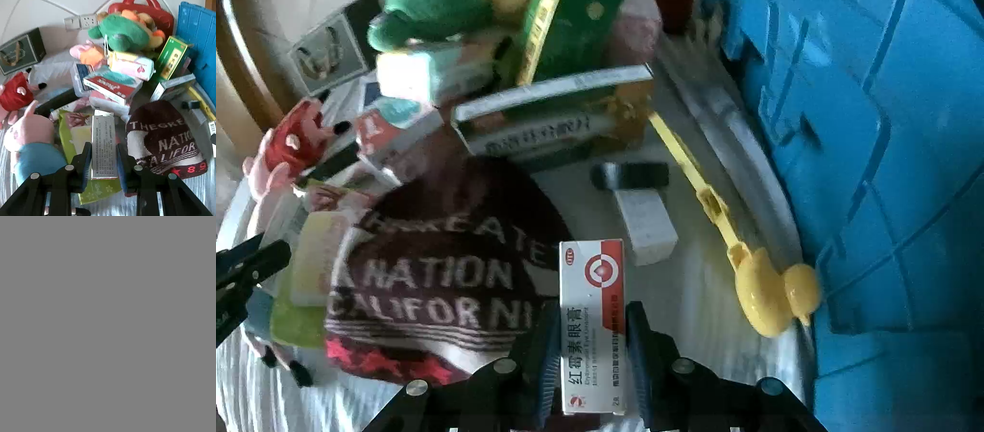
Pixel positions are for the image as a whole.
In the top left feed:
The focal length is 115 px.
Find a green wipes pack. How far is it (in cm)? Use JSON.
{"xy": [77, 138], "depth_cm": 17.9}
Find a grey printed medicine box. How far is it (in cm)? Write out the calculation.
Pixel: (103, 145)
Opposite edges: (92, 144), (116, 144)
Span in pixels = 116 − 92 = 24 px
Physical span ≈ 2.5 cm
Distance from the camera = focal length × physical span / span in pixels = 115 × 2.5 / 24 = 12.0 cm
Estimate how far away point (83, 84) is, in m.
0.254
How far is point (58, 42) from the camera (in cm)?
49.0
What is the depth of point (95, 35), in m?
0.225
